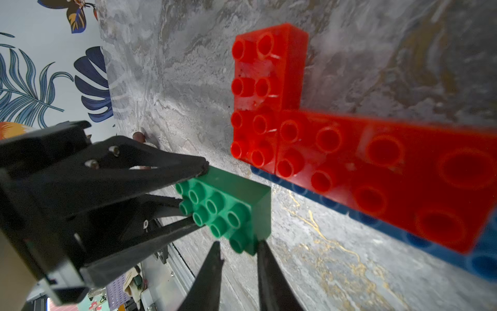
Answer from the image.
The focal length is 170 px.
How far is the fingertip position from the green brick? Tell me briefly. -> Close to 1.0 in.
